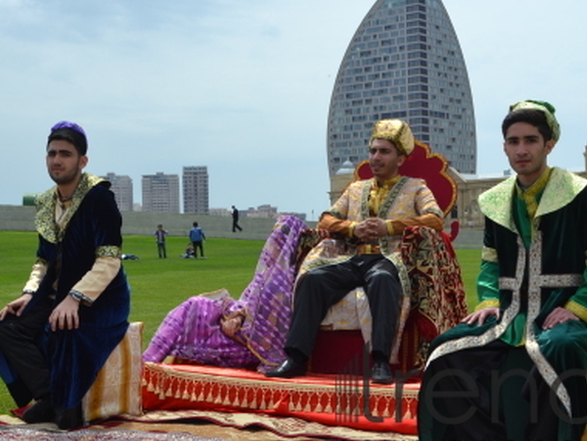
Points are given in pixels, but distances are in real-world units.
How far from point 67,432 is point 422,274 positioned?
2.61 metres

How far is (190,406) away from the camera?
594cm

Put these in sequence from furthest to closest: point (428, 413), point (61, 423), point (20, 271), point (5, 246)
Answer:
point (5, 246), point (20, 271), point (61, 423), point (428, 413)

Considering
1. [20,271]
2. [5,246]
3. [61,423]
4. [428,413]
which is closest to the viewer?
[428,413]

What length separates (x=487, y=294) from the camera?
192 inches

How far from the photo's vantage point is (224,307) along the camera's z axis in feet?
22.1

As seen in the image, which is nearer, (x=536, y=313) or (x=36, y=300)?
(x=536, y=313)

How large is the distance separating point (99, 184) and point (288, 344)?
1624mm

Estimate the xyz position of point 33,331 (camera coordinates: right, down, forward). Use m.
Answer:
(-1.64, 0.70, 5.60)

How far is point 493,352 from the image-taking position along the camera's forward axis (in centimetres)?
461

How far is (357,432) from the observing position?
17.1ft

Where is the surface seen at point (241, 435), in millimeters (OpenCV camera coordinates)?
(-291, 1207, 5048)

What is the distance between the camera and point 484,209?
486 cm

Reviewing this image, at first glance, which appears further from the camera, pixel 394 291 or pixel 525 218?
pixel 394 291

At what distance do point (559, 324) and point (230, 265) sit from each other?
24.8 m

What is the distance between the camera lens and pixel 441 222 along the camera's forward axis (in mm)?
6481

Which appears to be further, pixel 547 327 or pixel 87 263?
pixel 87 263

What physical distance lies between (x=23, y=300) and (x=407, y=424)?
2506mm

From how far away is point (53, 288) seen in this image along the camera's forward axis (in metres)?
5.74

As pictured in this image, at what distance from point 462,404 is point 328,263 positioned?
77.2 inches

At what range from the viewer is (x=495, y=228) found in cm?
485

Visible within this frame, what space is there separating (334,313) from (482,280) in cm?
145

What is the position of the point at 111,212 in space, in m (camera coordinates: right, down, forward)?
(-1.12, -0.05, 5.55)
